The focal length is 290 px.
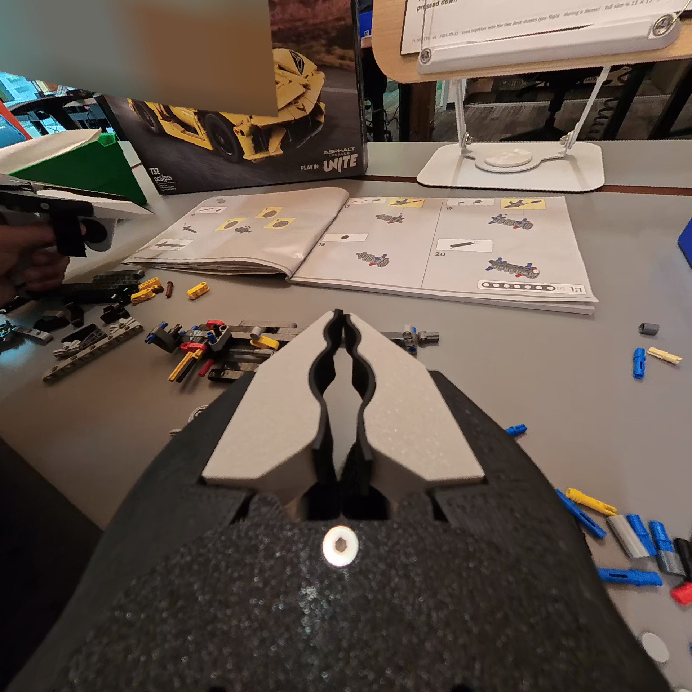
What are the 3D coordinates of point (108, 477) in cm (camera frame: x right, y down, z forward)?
(-15.7, 8.7, 19.2)

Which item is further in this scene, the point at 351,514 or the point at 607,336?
the point at 607,336

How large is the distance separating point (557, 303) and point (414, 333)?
120 mm

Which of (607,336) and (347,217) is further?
(347,217)

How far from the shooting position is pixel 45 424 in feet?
0.75

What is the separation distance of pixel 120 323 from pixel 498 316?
35.2cm

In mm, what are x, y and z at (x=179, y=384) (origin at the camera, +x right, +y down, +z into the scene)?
(-136, 32, 237)

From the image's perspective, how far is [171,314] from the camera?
0.30 metres

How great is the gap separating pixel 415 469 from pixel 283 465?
3.0 cm

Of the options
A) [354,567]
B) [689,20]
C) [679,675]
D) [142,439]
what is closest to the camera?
[354,567]

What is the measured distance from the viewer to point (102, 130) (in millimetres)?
2603

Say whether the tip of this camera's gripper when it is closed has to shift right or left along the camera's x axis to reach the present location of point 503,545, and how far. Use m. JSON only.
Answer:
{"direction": "right", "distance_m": 0.030}

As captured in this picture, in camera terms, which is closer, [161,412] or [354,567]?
[354,567]

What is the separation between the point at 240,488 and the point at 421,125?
8.551ft

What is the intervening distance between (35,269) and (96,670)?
1.408 ft

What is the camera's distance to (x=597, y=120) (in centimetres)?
198.8

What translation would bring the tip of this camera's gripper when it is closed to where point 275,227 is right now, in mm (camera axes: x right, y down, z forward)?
(-90, -137, 220)

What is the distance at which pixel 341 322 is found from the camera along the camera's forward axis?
130 mm

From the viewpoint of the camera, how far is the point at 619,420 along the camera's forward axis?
17.1 cm

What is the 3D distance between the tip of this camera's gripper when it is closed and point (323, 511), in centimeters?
10.8

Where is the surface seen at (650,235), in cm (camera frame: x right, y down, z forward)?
(29.0, -10.5, 27.6)

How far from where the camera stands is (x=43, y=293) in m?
0.34

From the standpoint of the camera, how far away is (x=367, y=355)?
10.3cm

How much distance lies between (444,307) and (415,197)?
22.5 cm

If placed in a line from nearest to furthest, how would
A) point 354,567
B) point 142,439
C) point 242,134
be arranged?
1. point 354,567
2. point 142,439
3. point 242,134

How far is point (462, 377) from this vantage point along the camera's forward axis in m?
0.20

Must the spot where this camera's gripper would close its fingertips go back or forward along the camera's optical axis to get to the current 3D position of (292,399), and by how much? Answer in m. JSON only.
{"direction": "back", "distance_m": 0.068}
